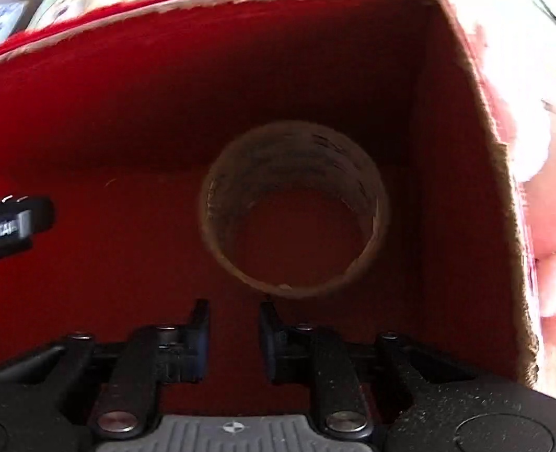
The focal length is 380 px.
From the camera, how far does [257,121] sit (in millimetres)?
171

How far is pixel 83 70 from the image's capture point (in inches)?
5.74

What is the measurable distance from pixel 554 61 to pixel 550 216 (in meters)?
0.189

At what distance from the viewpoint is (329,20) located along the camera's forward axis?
12.6 cm

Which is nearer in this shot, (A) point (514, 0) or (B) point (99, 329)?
(B) point (99, 329)

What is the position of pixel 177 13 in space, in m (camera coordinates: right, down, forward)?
(-0.035, -0.076, 0.122)

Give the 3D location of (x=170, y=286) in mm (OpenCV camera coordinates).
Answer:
(-57, 33, 202)

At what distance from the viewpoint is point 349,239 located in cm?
18.1

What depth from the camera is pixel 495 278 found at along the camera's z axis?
0.104 m

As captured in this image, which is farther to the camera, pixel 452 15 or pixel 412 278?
pixel 412 278

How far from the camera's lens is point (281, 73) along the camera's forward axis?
0.154 metres

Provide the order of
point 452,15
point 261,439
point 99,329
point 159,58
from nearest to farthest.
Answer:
point 261,439 < point 452,15 < point 159,58 < point 99,329

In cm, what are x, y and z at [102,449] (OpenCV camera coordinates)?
(-2.5, 3.4, 4.7)

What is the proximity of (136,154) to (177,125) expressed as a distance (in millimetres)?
42

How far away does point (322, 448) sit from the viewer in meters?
0.052

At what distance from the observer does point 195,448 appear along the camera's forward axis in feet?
0.166

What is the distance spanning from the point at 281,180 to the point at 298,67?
0.056 meters

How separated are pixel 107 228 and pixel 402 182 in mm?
175

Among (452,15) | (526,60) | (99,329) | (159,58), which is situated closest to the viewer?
(452,15)

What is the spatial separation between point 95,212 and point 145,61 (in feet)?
0.399

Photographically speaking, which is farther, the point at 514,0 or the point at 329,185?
the point at 514,0

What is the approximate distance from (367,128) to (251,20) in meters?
0.080

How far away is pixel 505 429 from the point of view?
52 millimetres
